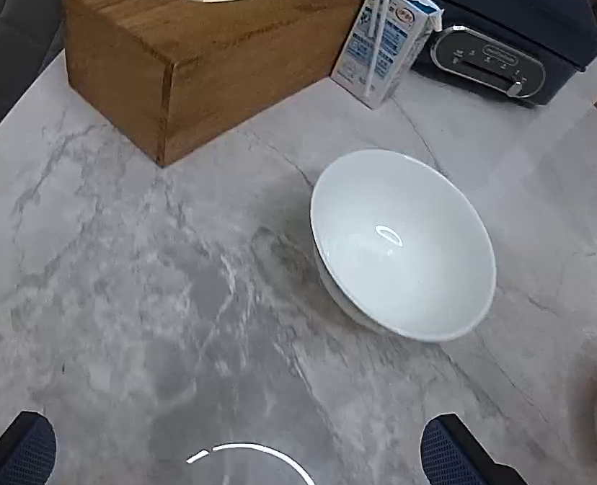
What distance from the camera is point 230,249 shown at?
234mm

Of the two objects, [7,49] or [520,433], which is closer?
[520,433]

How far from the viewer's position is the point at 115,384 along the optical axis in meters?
0.18

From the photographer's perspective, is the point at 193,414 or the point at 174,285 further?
the point at 174,285

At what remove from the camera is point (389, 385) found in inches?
8.34

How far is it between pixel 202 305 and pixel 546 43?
0.39 metres

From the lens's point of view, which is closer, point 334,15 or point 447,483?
point 447,483

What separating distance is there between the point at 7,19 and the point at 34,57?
7.0cm

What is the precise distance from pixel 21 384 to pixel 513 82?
1.479 ft

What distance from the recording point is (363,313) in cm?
20.3

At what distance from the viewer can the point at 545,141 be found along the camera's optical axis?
16.38 inches

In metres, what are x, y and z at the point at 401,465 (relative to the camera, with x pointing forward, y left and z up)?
(0.188, -0.052, -0.103)

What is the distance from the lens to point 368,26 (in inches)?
11.82

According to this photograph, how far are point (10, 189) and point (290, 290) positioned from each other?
173 millimetres

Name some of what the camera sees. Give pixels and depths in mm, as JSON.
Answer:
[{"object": "white bowl", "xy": [403, 247], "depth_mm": 266}, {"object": "wooden tissue box", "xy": [194, 52], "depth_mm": 206}, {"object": "milk carton", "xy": [385, 42], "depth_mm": 299}, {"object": "marble table", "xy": [107, 334], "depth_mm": 189}, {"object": "dark blue cooker", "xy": [475, 9], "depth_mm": 324}]

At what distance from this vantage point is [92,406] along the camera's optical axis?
0.17 m

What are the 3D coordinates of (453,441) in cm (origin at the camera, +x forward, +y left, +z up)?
(8.9, -3.6, -4.3)

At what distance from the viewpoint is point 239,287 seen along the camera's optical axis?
222mm
